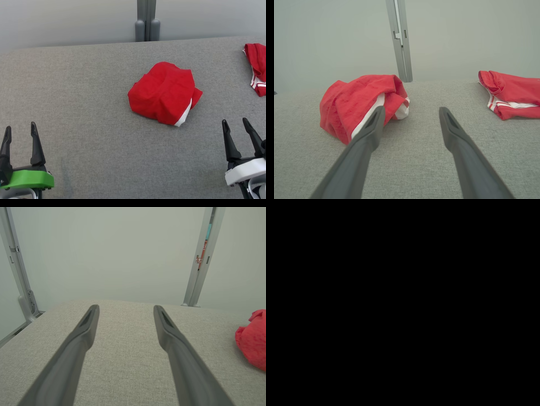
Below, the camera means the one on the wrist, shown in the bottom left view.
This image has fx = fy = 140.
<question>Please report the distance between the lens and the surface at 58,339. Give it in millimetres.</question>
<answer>around 294 mm</answer>
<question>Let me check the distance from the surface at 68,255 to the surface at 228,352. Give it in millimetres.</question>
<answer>around 785 mm</answer>
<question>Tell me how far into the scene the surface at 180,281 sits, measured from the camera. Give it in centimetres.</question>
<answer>around 73.5 cm</answer>
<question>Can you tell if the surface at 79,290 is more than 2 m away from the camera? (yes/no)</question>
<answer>no</answer>
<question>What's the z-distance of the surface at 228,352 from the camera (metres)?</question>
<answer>around 0.289 m</answer>
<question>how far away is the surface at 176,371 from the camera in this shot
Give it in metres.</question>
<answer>around 0.072 m</answer>
